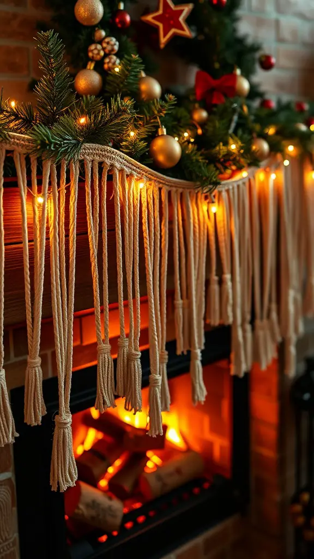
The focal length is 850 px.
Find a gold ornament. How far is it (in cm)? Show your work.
Pixel: (164, 149)
Edge pixels: (159, 128), (169, 168)
Size in pixels = √((169 - 159)² + (168 - 128)²) = 41 px
Actual size ≈ 7.8 cm
Depth = focal length × actual size / size in pixels = 850 × 7.8 / 41 = 161.7 cm
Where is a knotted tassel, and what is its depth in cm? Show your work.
Pixel: (63, 455)
Edge pixels: (62, 491), (65, 414)
Size in pixels = √((65 - 62)² + (491 - 414)²) = 77 px
Actual size ≈ 13.7 cm
Depth = focal length × actual size / size in pixels = 850 × 13.7 / 77 = 151.2 cm
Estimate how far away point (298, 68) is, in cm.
220.1
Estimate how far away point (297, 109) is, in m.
2.075
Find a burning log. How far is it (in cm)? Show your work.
Pixel: (171, 474)
Edge pixels: (140, 491), (202, 458)
Size in pixels = √((202 - 140)² + (491 - 458)²) = 70 px
Actual size ≈ 16.6 cm
Depth = focal length × actual size / size in pixels = 850 × 16.6 / 70 = 201.6 cm
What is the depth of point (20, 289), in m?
1.502
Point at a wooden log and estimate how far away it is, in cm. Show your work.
Pixel: (93, 507)
Edge pixels: (65, 493), (121, 520)
Size in pixels = √((121 - 65)² + (520 - 493)²) = 62 px
Actual size ≈ 13.5 cm
Depth = focal length × actual size / size in pixels = 850 × 13.5 / 62 = 185.1 cm
